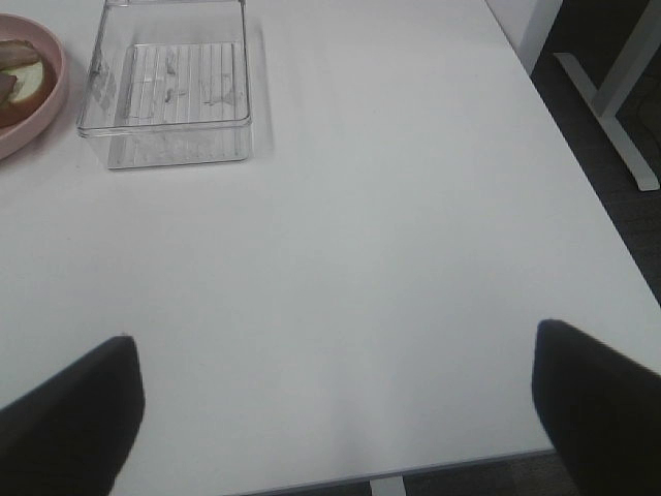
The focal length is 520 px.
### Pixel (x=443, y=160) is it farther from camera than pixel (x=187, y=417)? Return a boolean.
true

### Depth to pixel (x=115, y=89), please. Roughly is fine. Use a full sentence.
From the lens, pixel (x=115, y=89) is about 478 millimetres away.

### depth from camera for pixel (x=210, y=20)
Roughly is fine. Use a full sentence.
In camera coordinates, pixel (x=210, y=20) has a depth of 530 millimetres.

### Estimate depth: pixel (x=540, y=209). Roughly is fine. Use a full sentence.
Looking through the camera, pixel (x=540, y=209) is about 426 millimetres away.

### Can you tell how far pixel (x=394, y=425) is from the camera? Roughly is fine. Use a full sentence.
Pixel (x=394, y=425) has a depth from the camera of 324 millimetres.

